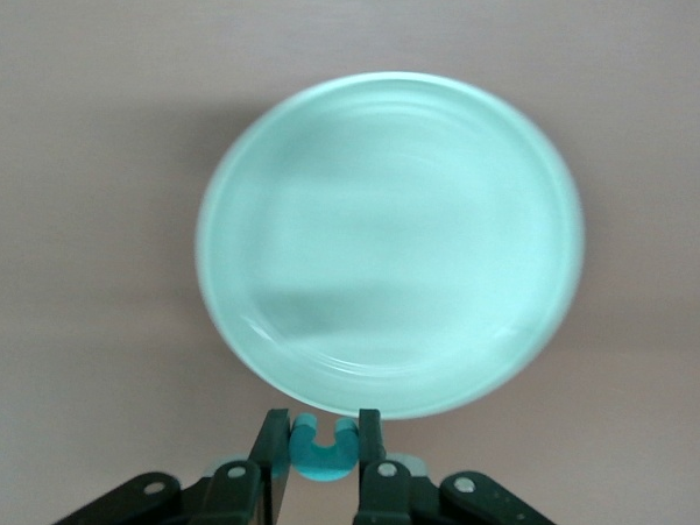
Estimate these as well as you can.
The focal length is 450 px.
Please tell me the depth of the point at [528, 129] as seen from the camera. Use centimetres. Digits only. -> 21.3
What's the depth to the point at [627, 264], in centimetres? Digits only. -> 26.9
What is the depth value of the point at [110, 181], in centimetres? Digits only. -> 24.3
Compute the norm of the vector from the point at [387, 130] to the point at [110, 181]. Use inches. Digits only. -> 6.0
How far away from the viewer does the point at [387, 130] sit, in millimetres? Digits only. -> 227
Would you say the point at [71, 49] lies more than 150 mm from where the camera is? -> yes
